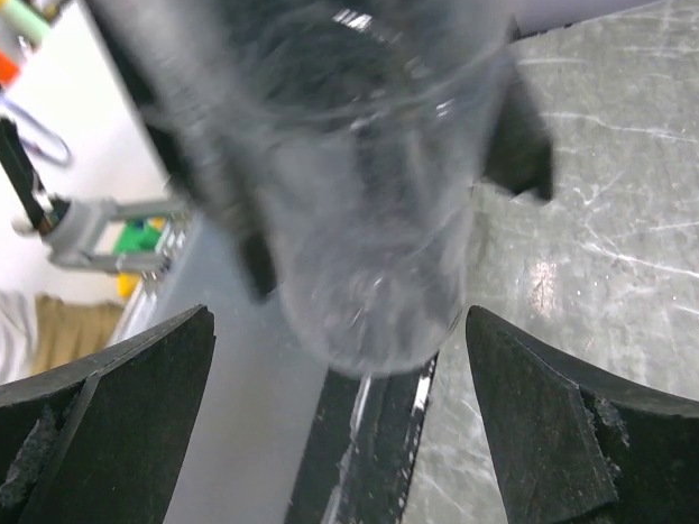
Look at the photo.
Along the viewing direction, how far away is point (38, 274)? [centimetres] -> 145.1cm.
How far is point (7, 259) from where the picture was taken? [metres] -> 1.406m.
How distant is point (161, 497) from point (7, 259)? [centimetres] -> 166.5cm.
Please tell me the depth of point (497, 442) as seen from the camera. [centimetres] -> 11.6cm.
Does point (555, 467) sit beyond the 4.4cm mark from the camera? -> Yes.
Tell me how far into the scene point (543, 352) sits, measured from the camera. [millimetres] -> 98mm.
